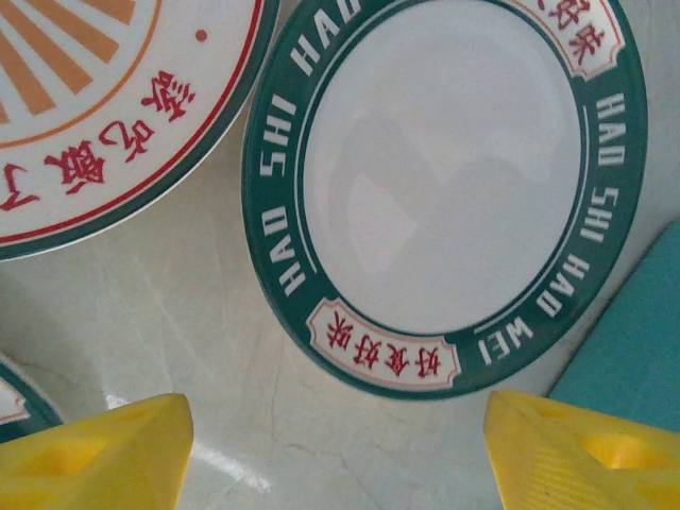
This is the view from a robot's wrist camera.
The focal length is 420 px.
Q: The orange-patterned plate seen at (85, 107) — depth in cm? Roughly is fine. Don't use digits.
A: twelve centimetres
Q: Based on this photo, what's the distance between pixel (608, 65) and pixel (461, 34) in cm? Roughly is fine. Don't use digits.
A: seven centimetres
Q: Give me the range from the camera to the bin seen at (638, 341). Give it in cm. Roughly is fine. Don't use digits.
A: twenty centimetres
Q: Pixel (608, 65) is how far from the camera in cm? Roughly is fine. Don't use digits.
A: seventeen centimetres
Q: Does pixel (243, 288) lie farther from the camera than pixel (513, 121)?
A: no
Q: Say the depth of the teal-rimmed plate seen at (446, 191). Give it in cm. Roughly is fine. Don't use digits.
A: seventeen centimetres
